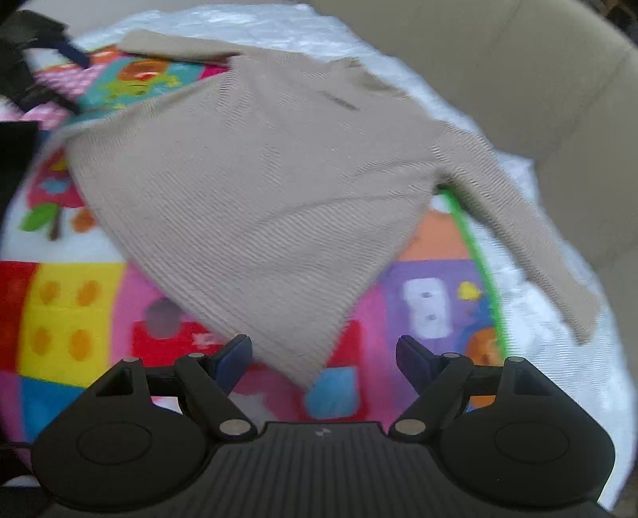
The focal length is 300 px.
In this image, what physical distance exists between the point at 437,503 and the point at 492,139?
1.610ft

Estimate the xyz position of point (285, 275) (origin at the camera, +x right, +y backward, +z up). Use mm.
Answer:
(-28, -194, -3)

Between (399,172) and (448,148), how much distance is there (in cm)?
8.8

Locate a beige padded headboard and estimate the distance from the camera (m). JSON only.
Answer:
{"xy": [518, 80], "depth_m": 0.304}

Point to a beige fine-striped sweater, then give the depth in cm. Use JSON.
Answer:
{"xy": [255, 171], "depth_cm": 22.9}

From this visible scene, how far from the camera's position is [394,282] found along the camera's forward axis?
20.5cm

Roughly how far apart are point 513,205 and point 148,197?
362 mm

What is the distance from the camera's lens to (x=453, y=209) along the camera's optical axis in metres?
0.26

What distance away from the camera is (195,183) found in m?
0.21

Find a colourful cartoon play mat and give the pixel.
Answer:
[67, 311]

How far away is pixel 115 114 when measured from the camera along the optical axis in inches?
8.94

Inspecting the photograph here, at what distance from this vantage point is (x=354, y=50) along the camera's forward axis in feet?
1.44

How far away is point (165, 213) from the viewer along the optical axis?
0.20 m

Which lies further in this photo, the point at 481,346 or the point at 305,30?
the point at 305,30

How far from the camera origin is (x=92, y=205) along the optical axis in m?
0.19

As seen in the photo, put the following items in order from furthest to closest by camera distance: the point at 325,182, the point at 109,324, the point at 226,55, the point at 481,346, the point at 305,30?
the point at 305,30
the point at 226,55
the point at 325,182
the point at 481,346
the point at 109,324

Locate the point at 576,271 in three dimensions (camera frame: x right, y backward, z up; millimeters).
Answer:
(338, -301, 1)

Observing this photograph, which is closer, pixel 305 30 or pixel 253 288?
pixel 253 288

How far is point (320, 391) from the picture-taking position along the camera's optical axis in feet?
0.55

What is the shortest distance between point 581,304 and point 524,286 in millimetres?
117
